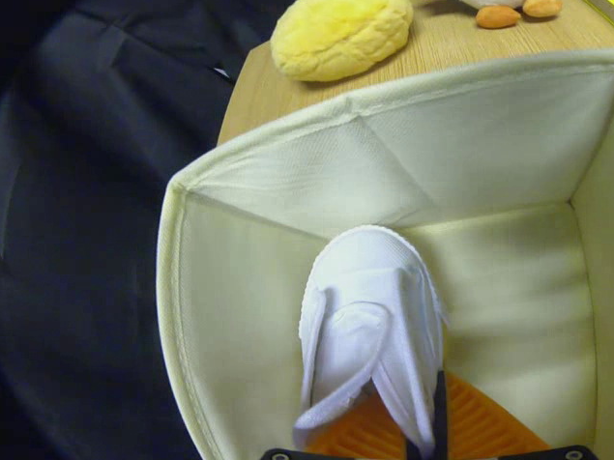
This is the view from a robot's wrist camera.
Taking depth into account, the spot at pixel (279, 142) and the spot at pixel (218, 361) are 0.110 meters apart.
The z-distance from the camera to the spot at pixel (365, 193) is 0.160 meters.
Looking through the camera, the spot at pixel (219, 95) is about 0.777 meters away.
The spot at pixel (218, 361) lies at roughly 0.133 meters from the camera.
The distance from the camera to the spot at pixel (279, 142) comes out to 0.114 meters.
